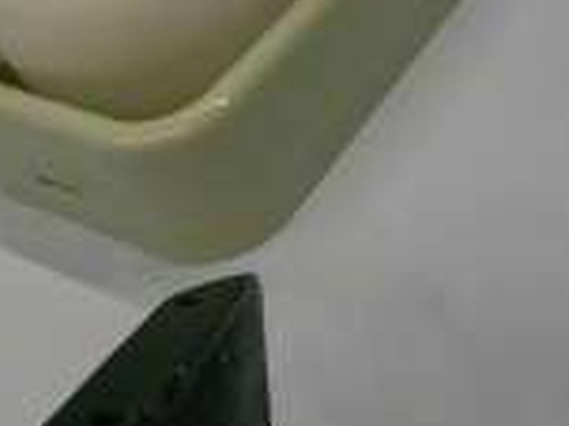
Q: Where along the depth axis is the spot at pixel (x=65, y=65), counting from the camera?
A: Approx. 17.1 centimeters.
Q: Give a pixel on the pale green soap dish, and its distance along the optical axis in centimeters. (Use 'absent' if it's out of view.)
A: (x=284, y=133), 17.2 centimeters
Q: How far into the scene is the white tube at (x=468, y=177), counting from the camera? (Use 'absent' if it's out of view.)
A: absent
